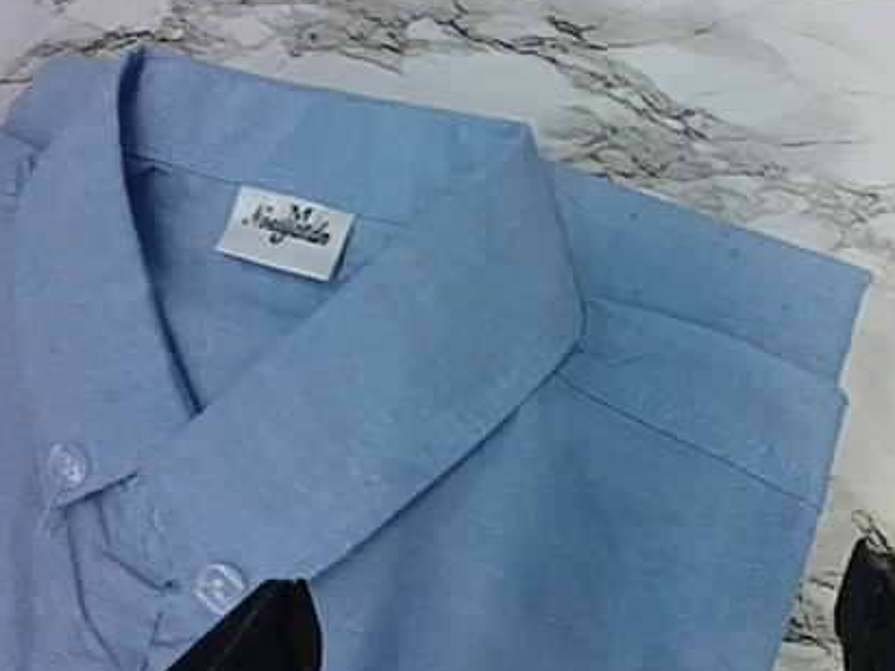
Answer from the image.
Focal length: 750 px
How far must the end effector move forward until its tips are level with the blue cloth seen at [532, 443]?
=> The blue cloth seen at [532, 443] is 0.067 m ahead.
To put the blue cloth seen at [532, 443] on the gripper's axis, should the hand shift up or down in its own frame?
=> To aim directly at the blue cloth seen at [532, 443], the end effector must shift, in its own frame, down.
